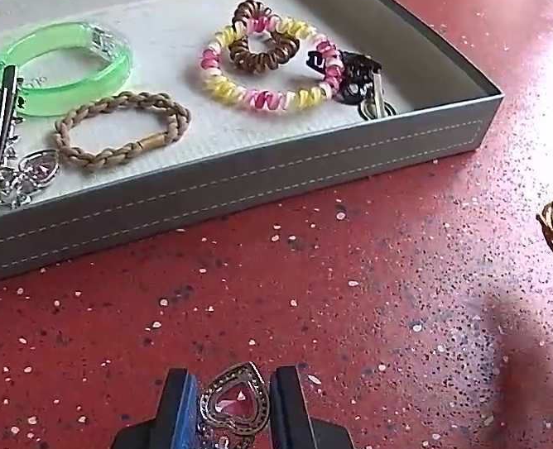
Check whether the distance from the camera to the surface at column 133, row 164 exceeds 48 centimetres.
No

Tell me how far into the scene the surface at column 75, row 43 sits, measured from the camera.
26.5 centimetres

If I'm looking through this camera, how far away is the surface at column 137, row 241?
19.1 centimetres

